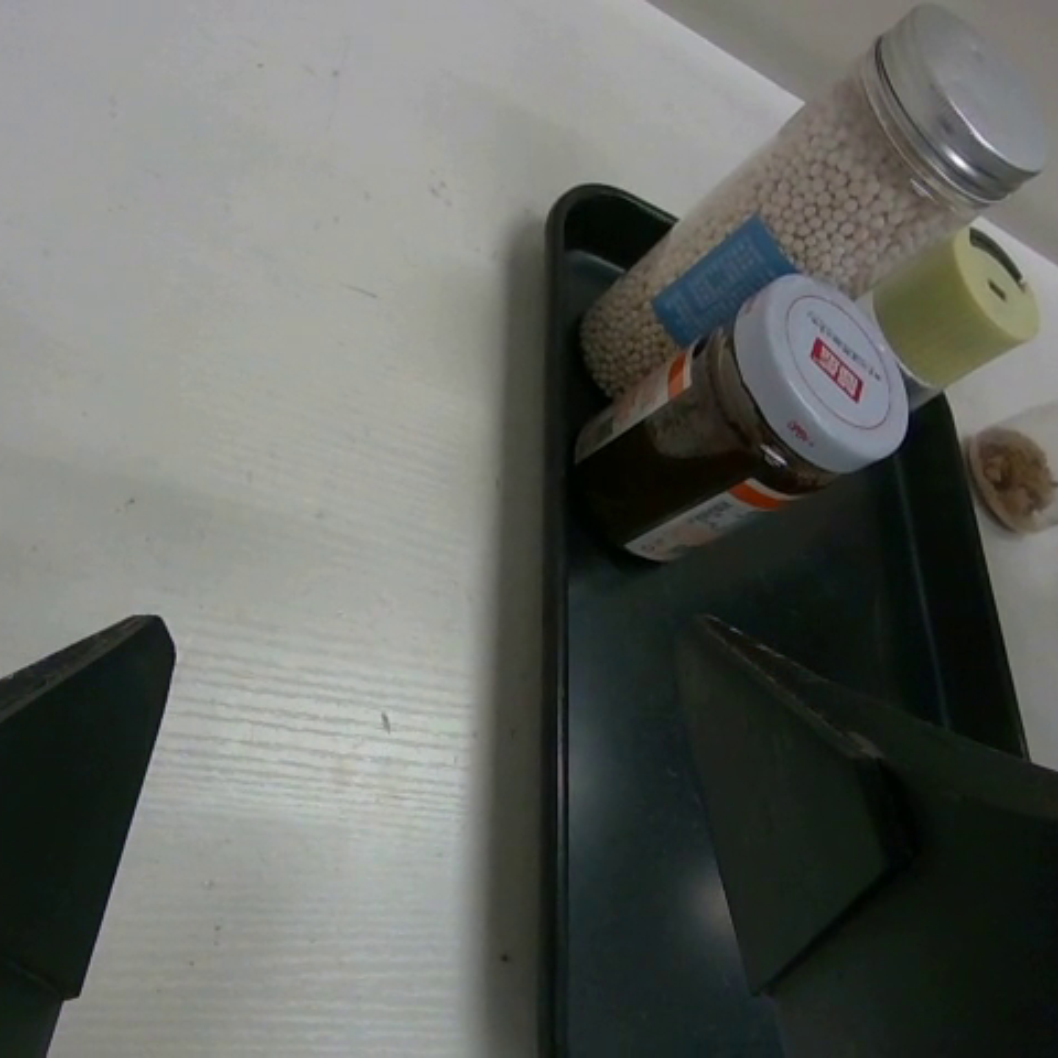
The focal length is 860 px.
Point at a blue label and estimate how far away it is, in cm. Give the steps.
Pixel: (748, 263)
Endpoints: (664, 325), (777, 240)
Apparent span = √((777 − 664)² + (325 − 240)²) = 141 px
Real span ≈ 4.7 cm
Depth = focal length × real span / apparent span = 860 × 4.7 / 141 = 28.7 cm
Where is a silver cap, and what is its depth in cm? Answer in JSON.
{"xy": [973, 120], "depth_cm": 22.2}
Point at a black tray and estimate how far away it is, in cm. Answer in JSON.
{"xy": [865, 583], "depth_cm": 38.0}
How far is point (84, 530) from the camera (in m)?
0.227
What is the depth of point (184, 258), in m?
0.270
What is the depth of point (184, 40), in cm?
30.1
